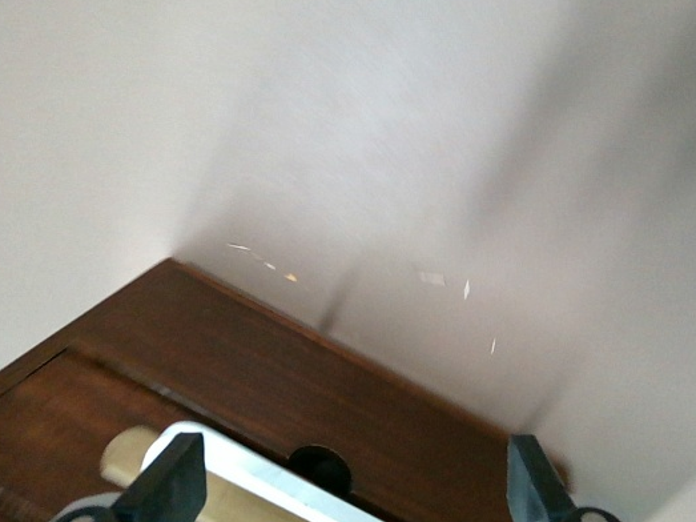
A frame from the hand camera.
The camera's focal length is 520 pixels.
how do i move the hand so it points straight at the handle @ column 294, row 506, left/right and up/down
In inches, please.
left 1.3 / down 2.3
How far forward is the handle @ column 294, row 506, measured from the fingertips along where the gripper points (inches)? Leave out the unit.
2.5
